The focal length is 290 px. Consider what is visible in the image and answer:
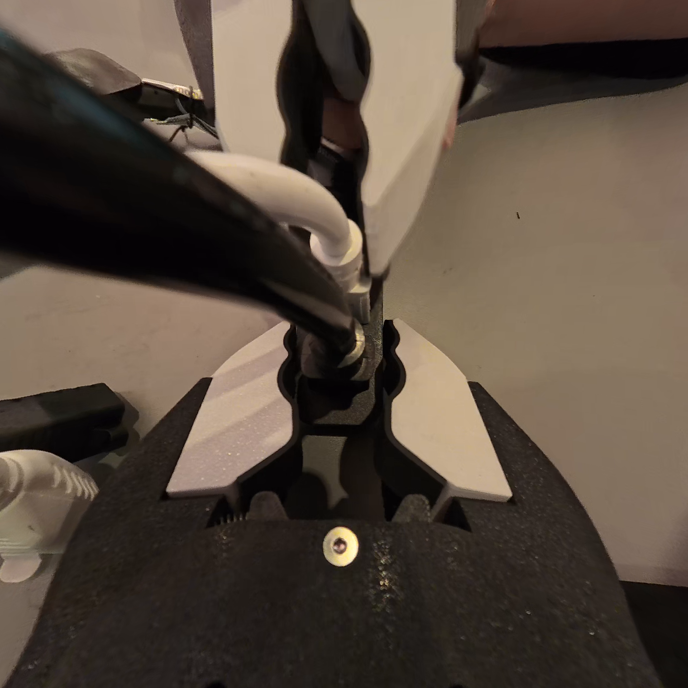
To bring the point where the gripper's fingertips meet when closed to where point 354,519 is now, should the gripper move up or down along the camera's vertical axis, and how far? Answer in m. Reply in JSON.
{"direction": "down", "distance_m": 0.087}

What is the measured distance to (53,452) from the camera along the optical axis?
10.8 centimetres

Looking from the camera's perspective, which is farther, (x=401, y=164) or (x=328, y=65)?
(x=328, y=65)

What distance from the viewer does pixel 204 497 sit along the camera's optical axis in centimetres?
6.1

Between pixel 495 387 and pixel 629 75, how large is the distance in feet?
0.848

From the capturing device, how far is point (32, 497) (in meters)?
0.085

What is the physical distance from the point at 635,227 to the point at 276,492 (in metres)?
0.245

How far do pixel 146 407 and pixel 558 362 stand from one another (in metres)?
0.209

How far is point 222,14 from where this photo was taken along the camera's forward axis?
8.5 cm

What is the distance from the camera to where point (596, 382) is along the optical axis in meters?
0.149

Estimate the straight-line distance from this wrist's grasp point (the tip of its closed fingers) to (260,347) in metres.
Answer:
0.049

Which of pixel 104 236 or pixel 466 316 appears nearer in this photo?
pixel 104 236

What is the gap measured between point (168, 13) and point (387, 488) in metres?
0.355

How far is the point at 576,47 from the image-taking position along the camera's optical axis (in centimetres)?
19.8

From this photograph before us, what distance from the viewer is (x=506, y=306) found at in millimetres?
159

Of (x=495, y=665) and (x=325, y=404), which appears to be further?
(x=325, y=404)

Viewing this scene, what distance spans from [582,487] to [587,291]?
104mm

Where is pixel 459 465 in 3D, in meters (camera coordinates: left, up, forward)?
(-0.027, -0.028, 0.067)

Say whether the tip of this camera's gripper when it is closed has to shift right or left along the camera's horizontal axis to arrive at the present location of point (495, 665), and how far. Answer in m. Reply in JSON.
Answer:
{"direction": "right", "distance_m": 0.021}

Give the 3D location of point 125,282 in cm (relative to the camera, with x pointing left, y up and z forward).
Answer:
(11.7, 3.3, 15.4)

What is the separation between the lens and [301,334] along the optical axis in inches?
5.17

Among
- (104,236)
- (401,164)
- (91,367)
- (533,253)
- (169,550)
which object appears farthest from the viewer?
(533,253)

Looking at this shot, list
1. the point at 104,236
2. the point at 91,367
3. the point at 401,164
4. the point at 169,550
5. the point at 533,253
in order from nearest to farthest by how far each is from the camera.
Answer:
the point at 104,236 → the point at 169,550 → the point at 401,164 → the point at 91,367 → the point at 533,253

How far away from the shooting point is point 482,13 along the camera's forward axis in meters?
0.072

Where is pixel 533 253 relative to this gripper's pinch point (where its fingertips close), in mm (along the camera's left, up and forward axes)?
(-112, 44, 25)

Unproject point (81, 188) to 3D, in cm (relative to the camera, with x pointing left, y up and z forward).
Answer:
(2.4, 1.4, 2.7)

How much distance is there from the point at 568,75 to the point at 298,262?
0.960 ft
